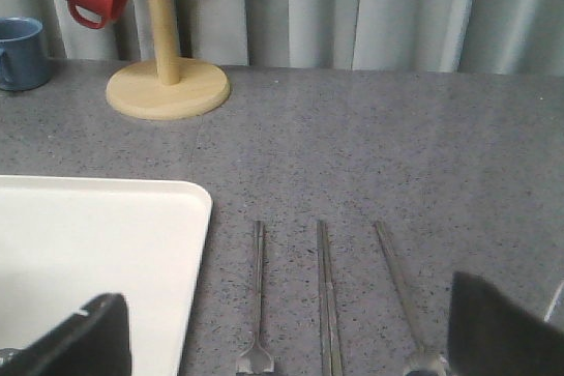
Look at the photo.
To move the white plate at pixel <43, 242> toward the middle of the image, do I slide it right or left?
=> Right.
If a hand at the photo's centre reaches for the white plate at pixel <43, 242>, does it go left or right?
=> Left.
